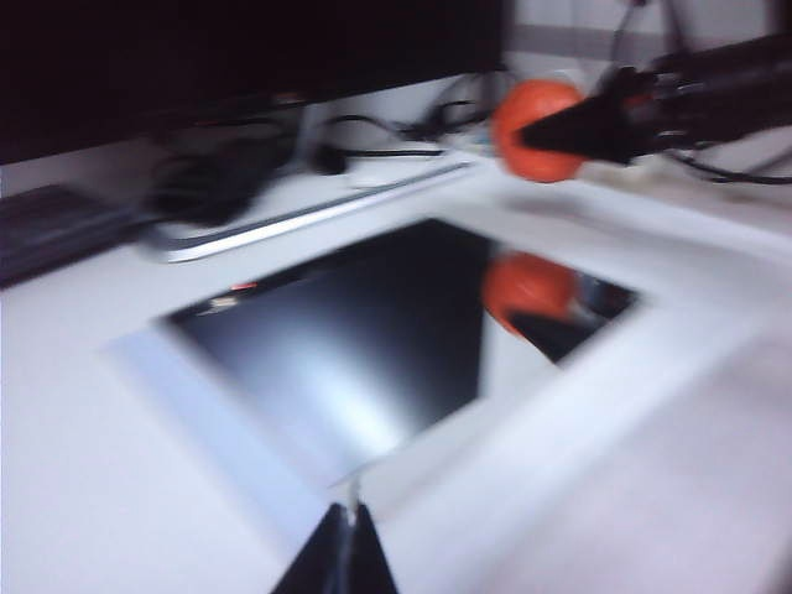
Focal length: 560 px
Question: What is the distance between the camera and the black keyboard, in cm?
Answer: 39.2

